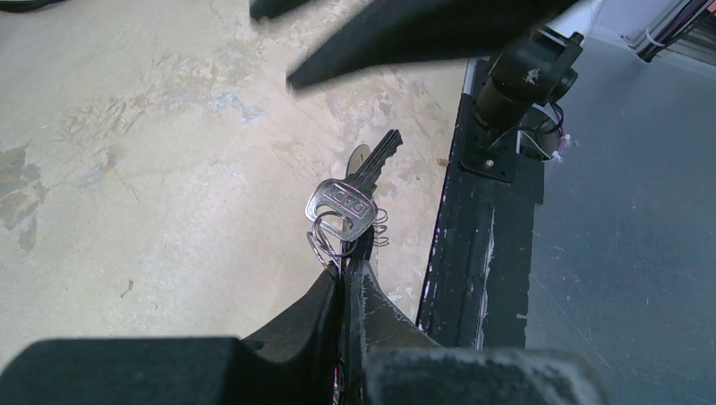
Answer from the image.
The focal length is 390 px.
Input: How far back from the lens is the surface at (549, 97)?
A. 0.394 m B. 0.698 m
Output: A. 0.394 m
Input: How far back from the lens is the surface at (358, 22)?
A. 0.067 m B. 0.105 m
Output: B. 0.105 m
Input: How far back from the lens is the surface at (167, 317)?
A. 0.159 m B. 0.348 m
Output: B. 0.348 m
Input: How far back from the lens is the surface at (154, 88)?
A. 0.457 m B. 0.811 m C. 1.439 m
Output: A. 0.457 m
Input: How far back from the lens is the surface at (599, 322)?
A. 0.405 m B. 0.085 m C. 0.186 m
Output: A. 0.405 m
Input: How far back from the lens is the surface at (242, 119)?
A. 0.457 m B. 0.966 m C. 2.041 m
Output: A. 0.457 m
